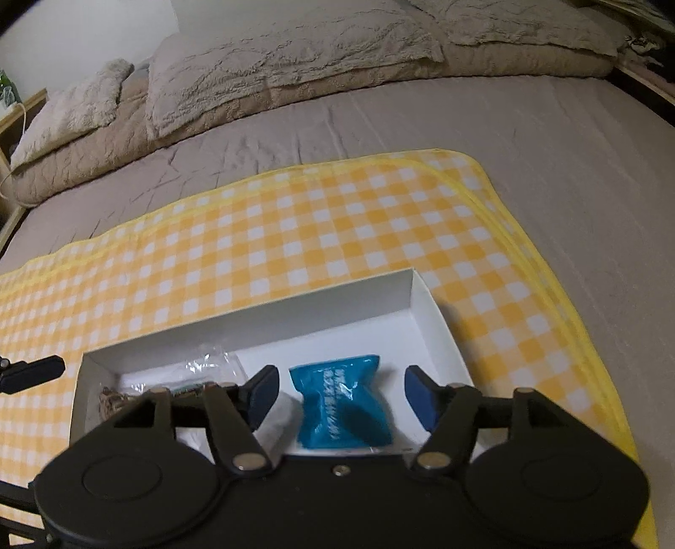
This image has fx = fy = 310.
closest to lens, the spot at pixel <441, 248> or the spot at pixel <333, 434>: The spot at pixel <333, 434>.
depth to the spot at pixel <522, 129>: 43 cm.
distance from the spot at pixel <265, 437> to the spot at pixel <396, 294>: 15 cm.
